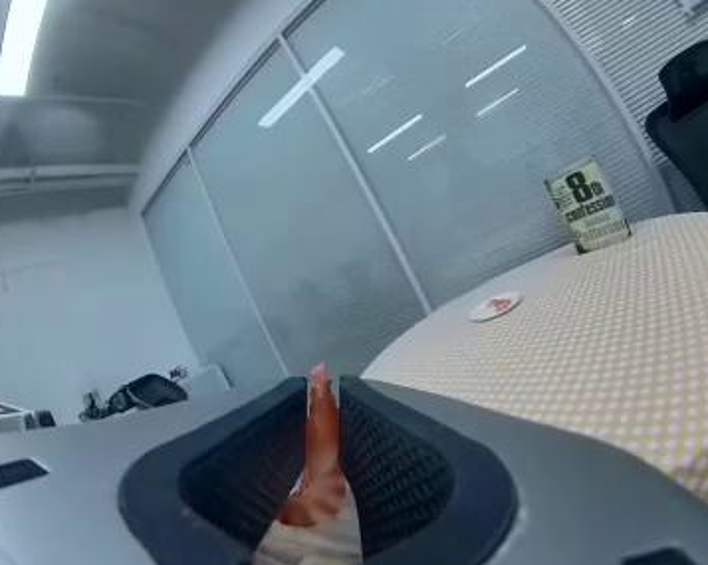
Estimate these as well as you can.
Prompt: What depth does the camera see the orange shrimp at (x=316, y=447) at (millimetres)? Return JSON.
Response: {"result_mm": 108}

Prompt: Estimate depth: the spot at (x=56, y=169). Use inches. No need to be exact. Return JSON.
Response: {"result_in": 63}

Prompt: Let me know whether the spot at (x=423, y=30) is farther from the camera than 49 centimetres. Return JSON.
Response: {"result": true}

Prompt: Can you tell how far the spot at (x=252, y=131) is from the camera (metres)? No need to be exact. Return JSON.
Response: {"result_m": 1.59}

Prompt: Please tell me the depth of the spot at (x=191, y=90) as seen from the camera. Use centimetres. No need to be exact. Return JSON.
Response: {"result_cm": 171}

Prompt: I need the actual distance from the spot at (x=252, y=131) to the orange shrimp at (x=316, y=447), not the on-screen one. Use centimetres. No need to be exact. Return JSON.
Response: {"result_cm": 187}

